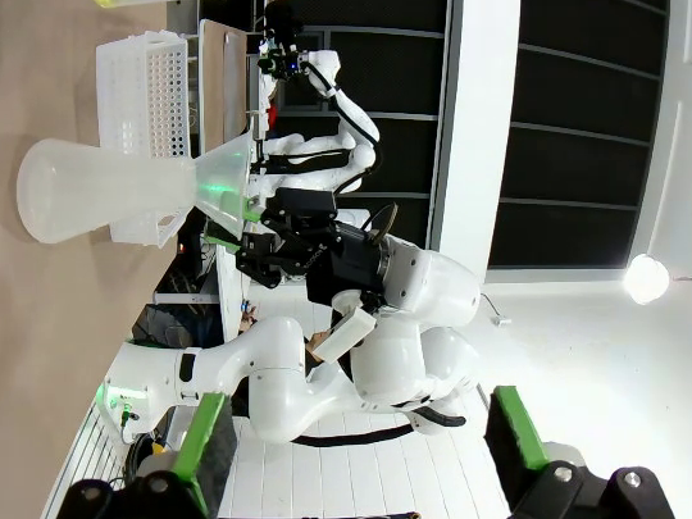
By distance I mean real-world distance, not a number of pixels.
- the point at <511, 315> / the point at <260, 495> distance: 319cm
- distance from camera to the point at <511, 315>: 470cm
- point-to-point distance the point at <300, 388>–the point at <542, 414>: 316cm
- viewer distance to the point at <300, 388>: 82cm
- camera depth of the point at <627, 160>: 477cm
